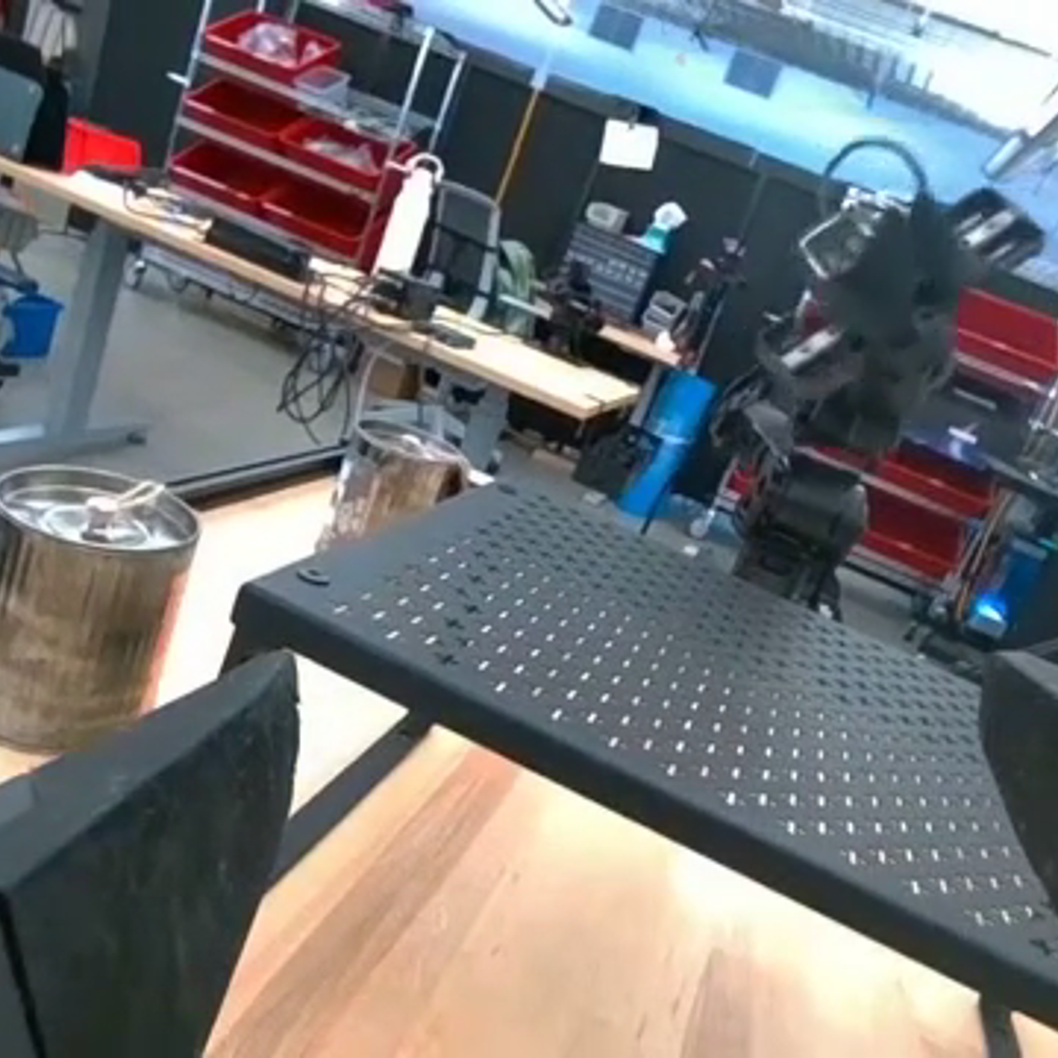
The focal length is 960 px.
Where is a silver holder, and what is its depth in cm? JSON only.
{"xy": [74, 612], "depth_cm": 34.7}
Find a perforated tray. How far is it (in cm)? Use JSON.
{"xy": [797, 721], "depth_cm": 28.6}
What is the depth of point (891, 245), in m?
0.558
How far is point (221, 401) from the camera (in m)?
3.901
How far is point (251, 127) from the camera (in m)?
3.587
